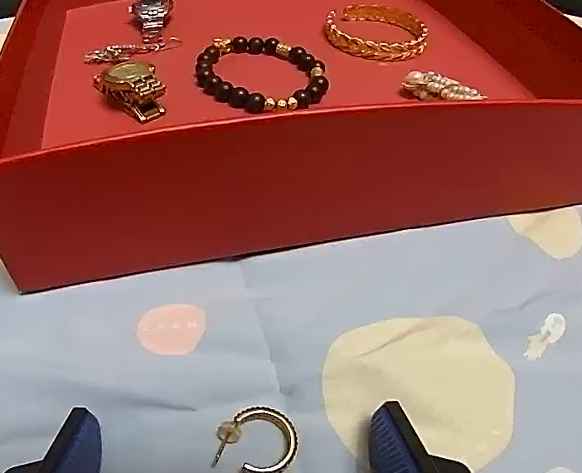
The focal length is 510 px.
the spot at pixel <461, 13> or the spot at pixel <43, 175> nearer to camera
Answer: The spot at pixel <43, 175>
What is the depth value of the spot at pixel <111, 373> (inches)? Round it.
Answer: 5 inches
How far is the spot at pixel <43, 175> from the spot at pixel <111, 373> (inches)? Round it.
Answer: 2 inches
